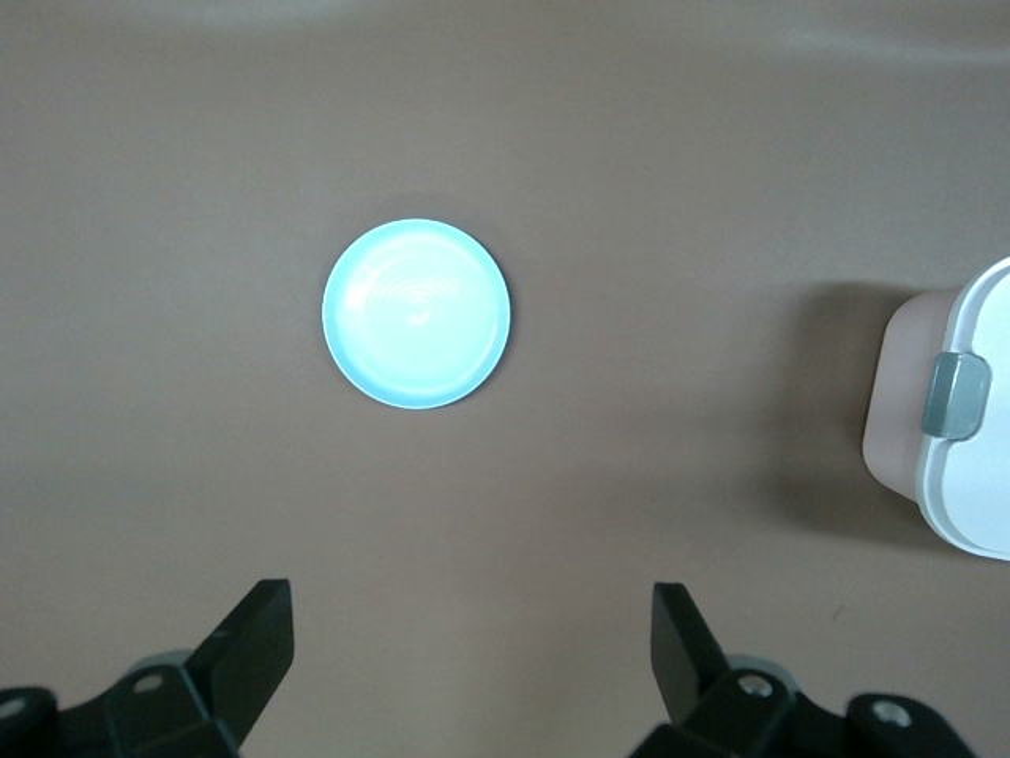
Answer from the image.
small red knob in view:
no
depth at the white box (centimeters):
46.2
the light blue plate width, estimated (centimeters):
18.9
